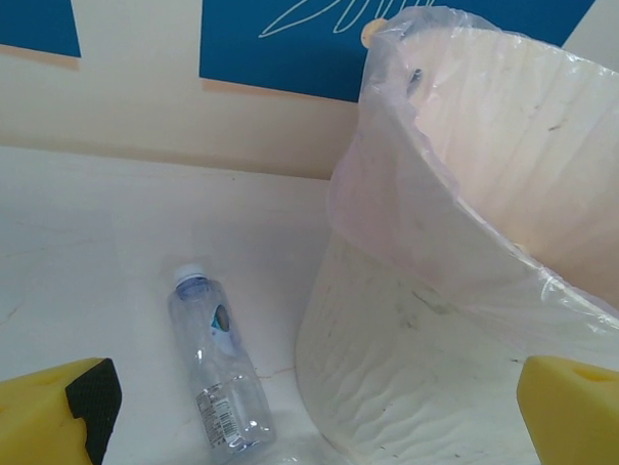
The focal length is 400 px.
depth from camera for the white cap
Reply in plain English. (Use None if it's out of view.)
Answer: Estimated at 39.4 centimetres.
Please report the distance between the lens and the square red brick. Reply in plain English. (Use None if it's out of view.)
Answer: None
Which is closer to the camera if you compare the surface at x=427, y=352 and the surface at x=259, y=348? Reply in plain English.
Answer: the surface at x=427, y=352
